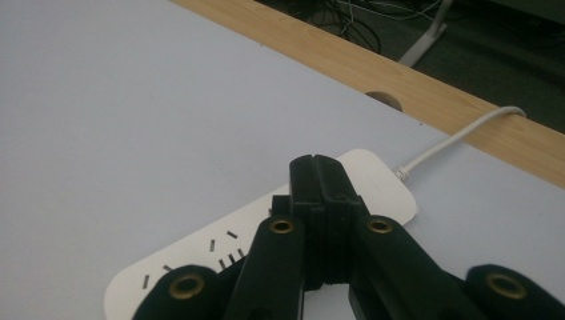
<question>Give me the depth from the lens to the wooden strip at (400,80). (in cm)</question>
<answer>About 34.6 cm.</answer>
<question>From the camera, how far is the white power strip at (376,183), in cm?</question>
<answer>About 21.1 cm.</answer>
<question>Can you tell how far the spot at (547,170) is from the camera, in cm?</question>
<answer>About 28.2 cm.</answer>
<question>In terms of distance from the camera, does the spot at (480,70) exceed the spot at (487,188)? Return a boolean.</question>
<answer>True</answer>
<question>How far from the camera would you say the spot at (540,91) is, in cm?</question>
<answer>About 134.1 cm.</answer>
